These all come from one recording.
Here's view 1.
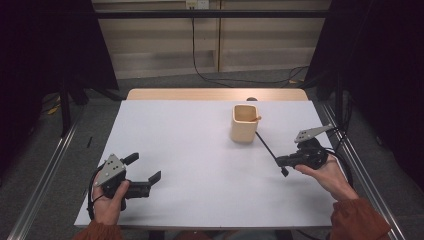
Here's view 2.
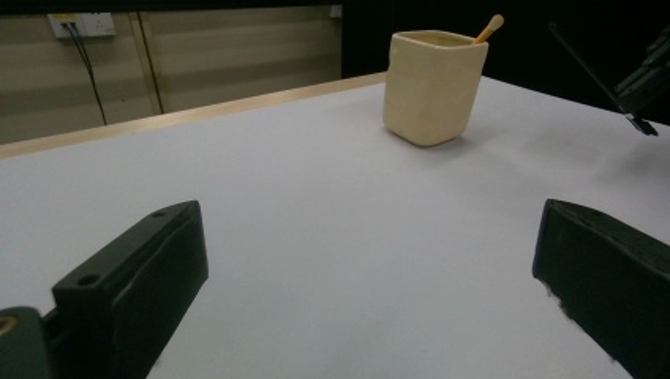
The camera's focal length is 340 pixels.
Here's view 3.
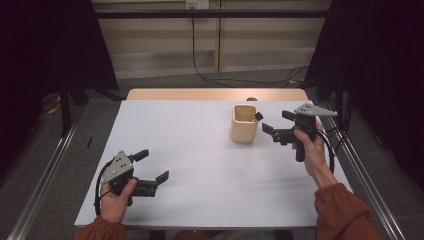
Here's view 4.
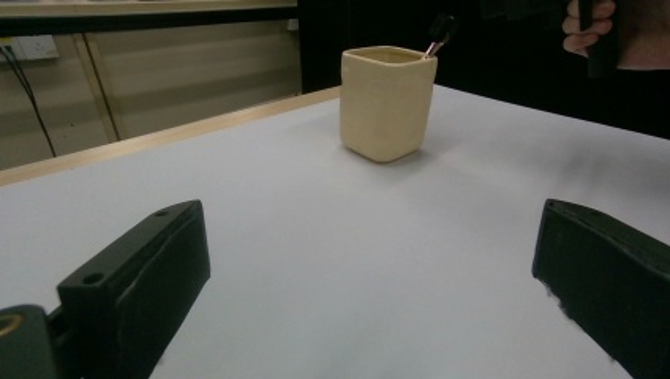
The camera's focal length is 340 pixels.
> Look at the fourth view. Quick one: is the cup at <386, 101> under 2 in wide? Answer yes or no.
no
